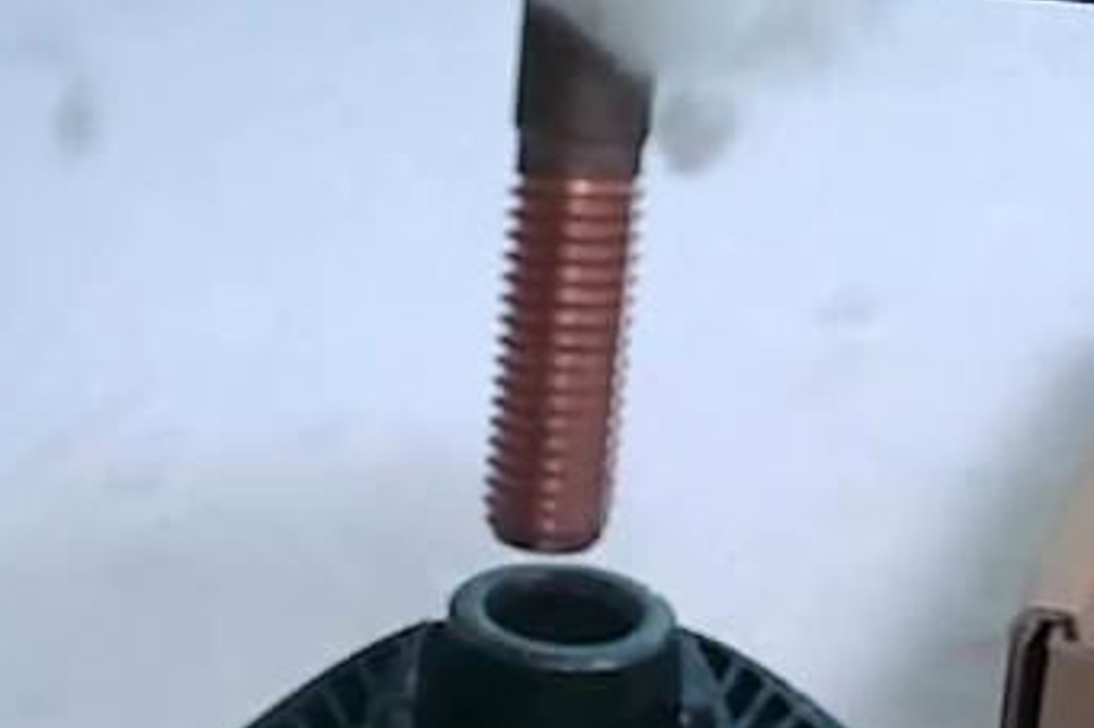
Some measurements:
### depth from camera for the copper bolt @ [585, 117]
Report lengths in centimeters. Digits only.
9.2

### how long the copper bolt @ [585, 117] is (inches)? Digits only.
1.4

